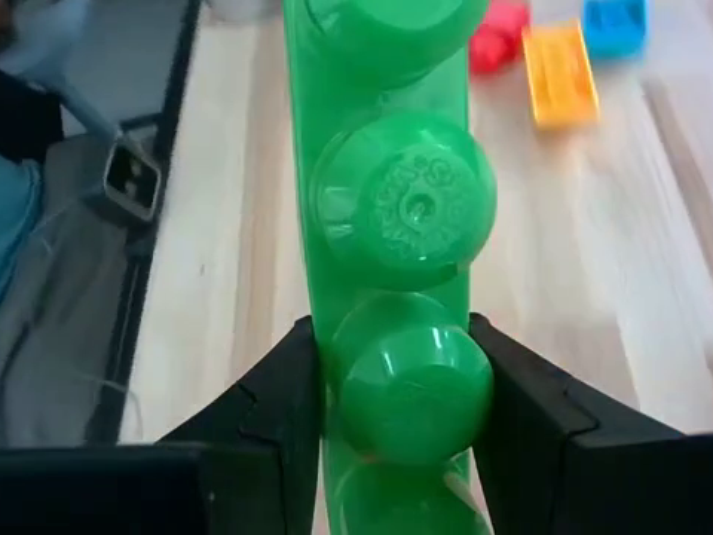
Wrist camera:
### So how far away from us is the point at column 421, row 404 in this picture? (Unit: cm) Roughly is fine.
8 cm

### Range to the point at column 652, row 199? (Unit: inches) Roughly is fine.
10 in

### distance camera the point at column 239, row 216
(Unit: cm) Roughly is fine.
33 cm

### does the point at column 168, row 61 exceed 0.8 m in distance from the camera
nope

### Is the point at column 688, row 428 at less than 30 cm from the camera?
yep

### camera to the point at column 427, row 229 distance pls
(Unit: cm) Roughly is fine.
7 cm

